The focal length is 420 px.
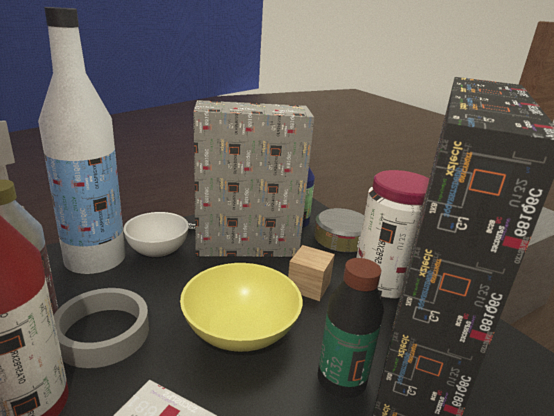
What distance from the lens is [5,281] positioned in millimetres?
281

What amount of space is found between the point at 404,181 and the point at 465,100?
8.38 inches

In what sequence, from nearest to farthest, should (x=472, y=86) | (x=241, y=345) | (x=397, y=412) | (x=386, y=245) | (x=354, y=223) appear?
(x=397, y=412) < (x=472, y=86) < (x=241, y=345) < (x=386, y=245) < (x=354, y=223)

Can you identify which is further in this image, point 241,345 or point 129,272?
point 129,272

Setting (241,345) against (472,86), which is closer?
(472,86)

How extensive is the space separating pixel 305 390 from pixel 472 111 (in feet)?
0.93

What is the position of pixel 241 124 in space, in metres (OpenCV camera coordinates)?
(-0.043, -0.100, 0.507)

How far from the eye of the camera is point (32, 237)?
39.0cm

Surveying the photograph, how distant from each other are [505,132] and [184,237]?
0.43 meters

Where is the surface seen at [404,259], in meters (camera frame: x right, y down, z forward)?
(0.150, 0.061, 0.497)

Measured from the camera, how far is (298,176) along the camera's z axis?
0.55 metres

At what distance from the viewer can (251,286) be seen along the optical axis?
49.9 cm

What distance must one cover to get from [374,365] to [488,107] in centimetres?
27.7

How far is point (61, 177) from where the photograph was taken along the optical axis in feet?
1.55

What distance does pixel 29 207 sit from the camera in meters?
2.35

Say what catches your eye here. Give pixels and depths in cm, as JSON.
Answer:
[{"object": "jar", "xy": [392, 225], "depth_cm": 48.2}, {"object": "bowl", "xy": [241, 306], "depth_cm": 48.9}, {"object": "bottle", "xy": [79, 155], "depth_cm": 46.5}, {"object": "block", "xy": [311, 271], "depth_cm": 50.3}]

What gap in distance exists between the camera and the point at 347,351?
0.37 meters

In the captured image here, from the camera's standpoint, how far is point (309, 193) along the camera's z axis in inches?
25.87
